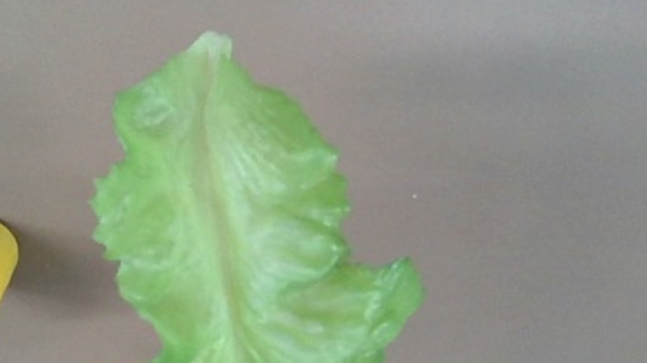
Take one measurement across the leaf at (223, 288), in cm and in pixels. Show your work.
True span ≈ 6.0 cm
Endpoints: (119, 263), (399, 330)
Span in pixels = √((399 - 119)² + (330 - 263)²) = 288 px
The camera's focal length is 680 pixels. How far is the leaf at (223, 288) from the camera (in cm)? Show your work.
Distance from the camera = focal length · true span / span in pixels = 680 · 6.0 / 288 = 14.2 cm
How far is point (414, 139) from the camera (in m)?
0.452
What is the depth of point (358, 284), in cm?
13.9
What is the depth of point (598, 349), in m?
0.557
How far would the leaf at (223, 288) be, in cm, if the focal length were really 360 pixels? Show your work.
Distance from the camera = focal length · true span / span in pixels = 360 · 6.0 / 288 = 7.5 cm
